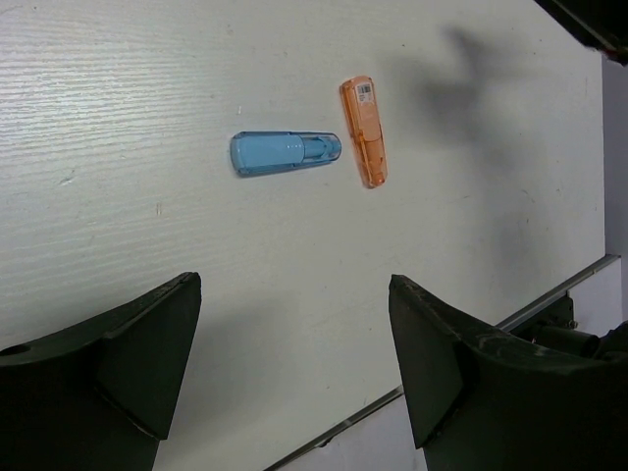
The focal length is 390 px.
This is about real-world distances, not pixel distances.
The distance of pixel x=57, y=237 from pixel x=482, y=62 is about 16.1 inches.
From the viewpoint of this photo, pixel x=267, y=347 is 10.9 inches away.
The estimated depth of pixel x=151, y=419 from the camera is 4.1 inches.
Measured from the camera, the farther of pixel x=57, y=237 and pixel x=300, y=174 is pixel x=300, y=174.
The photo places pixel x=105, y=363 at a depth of 3.2 inches.
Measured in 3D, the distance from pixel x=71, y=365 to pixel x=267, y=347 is 8.5 inches.
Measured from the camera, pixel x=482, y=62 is 15.5 inches away.
